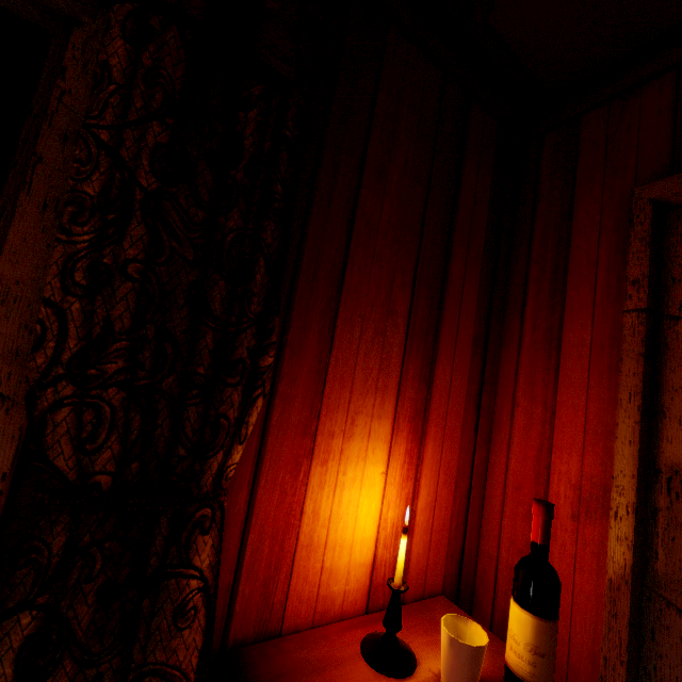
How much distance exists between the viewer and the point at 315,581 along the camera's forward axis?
3.27 feet

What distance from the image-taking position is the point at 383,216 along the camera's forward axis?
1161 mm

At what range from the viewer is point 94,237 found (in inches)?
23.7

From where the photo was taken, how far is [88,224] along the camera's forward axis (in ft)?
1.97

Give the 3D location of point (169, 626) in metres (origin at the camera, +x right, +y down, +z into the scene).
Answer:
(-0.33, 0.54, 0.65)

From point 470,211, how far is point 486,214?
11 centimetres

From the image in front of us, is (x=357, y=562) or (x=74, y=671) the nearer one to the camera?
(x=74, y=671)

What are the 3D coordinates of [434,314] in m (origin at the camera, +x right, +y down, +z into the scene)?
(0.35, -0.10, 1.29)

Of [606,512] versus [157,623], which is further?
[606,512]

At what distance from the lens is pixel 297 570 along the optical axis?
967 mm

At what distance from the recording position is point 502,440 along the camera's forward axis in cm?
142

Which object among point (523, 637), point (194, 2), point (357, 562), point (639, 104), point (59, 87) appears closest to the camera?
point (194, 2)

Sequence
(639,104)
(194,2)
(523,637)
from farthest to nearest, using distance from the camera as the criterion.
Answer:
(639,104), (523,637), (194,2)

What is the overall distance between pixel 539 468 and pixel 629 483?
1.07ft

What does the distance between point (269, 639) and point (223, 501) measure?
1.57 ft

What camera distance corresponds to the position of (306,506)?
985 mm

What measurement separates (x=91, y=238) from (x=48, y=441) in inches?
14.0

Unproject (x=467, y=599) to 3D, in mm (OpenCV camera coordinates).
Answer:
(503, 1029, 1357)

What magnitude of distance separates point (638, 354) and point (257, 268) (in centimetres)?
112

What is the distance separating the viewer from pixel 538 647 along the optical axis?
837mm

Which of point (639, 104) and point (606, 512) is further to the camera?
point (639, 104)

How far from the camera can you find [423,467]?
4.07 feet

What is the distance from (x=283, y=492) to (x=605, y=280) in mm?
1316
